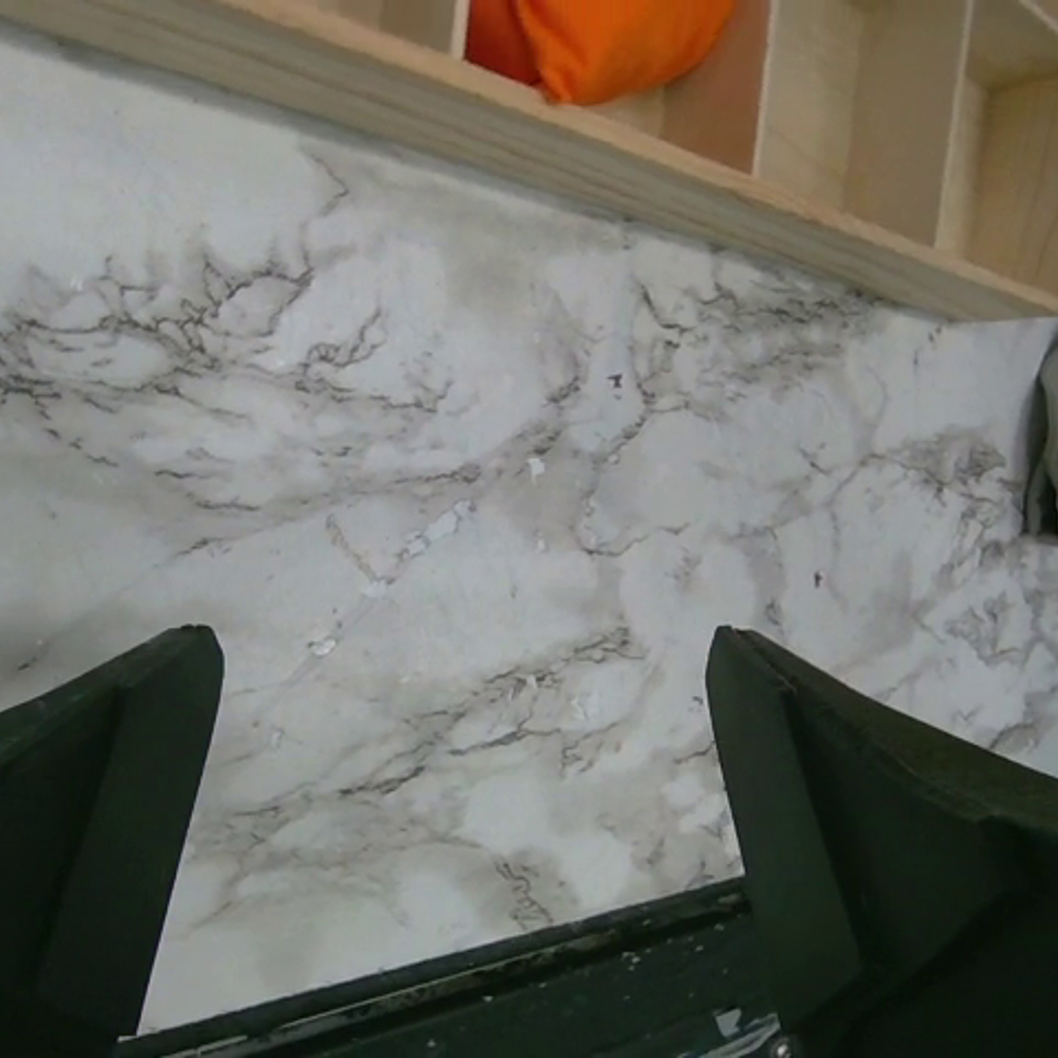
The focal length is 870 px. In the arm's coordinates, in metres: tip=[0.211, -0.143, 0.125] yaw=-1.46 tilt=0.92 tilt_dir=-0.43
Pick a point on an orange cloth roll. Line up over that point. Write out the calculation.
Orange cloth roll: at (585, 49)
Going straight down, the gripper lands at: (243, 562)
Error right in the image ≈ 0.074 m
Error up in the image ≈ 0.136 m
Image right, in the arm's axes = (cos(yaw), sin(yaw)) = (cos(-1.46), sin(-1.46)) = (0.111, -0.994)
Image up, in the arm's axes = (-sin(yaw), cos(yaw)) = (0.994, 0.111)
Move = error right × image right + error up × image up = 0.074 × (0.111, -0.994) + 0.136 × (0.994, 0.111) = (0.143, -0.058) m
Target = tip + move = (0.211, -0.143) + (0.143, -0.058) = (0.354, -0.201) m
Distance to move = √(0.143² + (-0.058)²) = 0.154 m
Already lined up (within 0.02 m)? 0.154 ≥ 0.02, so no
